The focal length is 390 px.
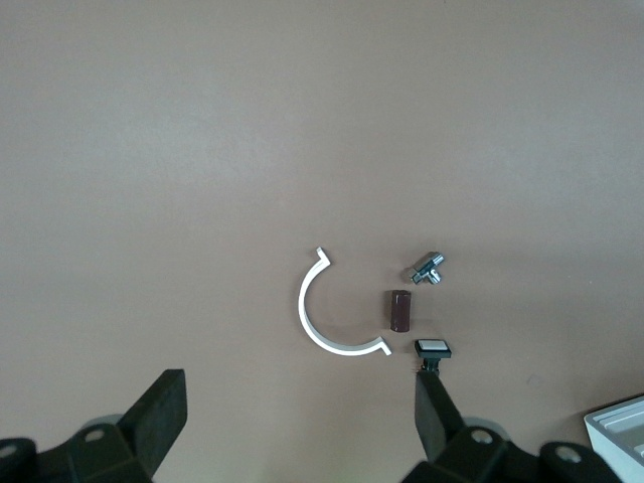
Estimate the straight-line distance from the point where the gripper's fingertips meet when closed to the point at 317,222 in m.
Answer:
0.447

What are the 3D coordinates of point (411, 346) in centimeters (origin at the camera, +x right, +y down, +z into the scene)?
(13.9, 16.3, 63.0)

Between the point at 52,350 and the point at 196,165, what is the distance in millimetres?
383

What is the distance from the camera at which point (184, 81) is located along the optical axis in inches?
22.33

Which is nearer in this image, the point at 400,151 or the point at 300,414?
the point at 400,151

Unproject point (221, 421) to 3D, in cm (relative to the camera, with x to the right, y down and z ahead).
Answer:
(-17.2, 29.2, 64.5)

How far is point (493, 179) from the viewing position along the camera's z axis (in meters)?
0.594

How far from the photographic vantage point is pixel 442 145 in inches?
23.05

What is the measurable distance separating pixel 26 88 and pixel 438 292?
68.9cm

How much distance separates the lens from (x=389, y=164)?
0.589 metres

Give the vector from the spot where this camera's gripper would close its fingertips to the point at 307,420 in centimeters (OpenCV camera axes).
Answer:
(-1.9, 22.8, 48.2)

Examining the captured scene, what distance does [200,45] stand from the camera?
561 mm

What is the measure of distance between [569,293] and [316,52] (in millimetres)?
542

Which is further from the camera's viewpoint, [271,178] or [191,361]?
[191,361]

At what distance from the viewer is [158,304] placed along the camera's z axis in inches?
24.23

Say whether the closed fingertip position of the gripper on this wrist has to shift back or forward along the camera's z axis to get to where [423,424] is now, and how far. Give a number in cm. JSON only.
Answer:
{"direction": "back", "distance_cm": 2.9}

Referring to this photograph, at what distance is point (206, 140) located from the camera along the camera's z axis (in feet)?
1.902

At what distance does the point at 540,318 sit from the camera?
0.627 meters

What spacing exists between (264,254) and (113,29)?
38.9 centimetres

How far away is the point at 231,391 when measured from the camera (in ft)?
2.093

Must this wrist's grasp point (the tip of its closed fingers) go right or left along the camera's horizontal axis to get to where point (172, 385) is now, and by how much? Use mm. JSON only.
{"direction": "left", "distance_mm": 44}

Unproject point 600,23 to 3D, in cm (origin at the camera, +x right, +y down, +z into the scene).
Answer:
(40.0, -32.3, 56.3)

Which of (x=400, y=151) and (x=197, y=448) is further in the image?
(x=197, y=448)

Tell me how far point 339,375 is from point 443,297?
0.690 feet

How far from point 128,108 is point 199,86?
111 mm
